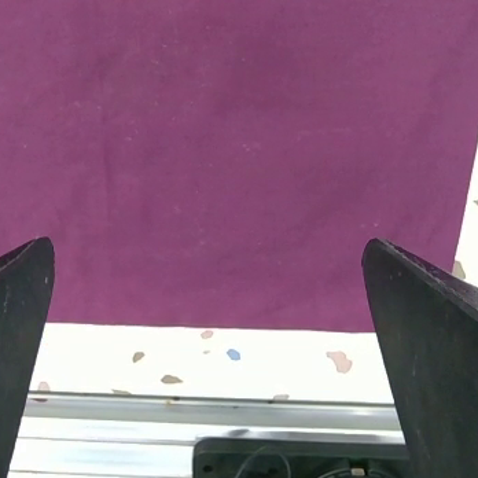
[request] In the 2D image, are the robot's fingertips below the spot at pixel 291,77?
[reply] Yes.
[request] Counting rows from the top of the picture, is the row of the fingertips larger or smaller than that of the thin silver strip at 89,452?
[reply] The row number is smaller for the fingertips.
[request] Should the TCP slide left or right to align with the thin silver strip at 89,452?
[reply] For alignment with the thin silver strip at 89,452, the direction of travel is left.
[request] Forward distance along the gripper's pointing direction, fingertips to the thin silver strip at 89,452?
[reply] The forward offset of the thin silver strip at 89,452 from the gripper's fingertips along the approach axis is 8 mm.
